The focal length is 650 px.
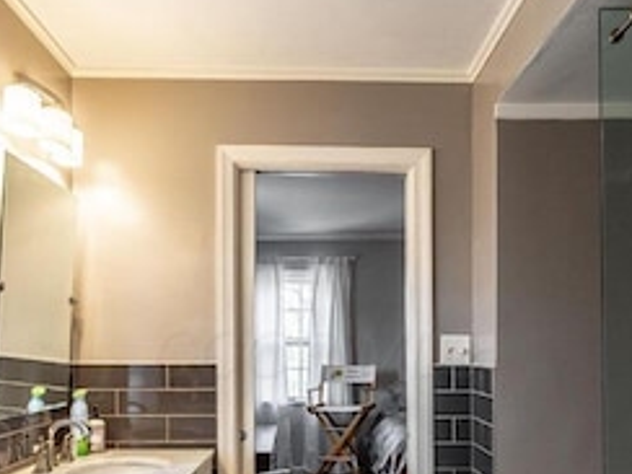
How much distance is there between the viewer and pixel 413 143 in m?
2.71

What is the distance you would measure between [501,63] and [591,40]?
44 cm

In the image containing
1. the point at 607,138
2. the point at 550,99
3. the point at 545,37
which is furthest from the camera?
the point at 550,99

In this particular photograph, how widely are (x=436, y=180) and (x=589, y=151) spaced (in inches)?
22.5

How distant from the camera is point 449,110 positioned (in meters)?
2.74

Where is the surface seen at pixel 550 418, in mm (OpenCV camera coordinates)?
(819, 642, 2196)

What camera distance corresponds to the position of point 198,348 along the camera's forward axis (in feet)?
8.36

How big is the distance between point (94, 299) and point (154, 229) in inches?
14.3

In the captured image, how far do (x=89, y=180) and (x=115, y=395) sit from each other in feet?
2.79

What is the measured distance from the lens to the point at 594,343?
225 centimetres

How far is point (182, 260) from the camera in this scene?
2.61 metres

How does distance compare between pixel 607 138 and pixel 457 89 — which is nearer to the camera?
pixel 607 138

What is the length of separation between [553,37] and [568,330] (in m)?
0.96

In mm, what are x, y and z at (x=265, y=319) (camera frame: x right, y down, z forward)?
(-490, 837, 6235)

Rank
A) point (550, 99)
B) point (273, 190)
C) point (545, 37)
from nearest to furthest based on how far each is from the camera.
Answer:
point (545, 37) < point (550, 99) < point (273, 190)

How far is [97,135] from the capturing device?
2.68m

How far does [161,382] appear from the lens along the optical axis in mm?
2515

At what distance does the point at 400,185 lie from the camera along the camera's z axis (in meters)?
4.61

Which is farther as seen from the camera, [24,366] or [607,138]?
[24,366]

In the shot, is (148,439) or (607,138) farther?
(148,439)

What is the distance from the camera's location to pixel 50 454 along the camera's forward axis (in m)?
2.07

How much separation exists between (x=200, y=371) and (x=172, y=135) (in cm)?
94

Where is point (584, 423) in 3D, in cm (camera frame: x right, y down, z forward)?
(94, 66, 220)
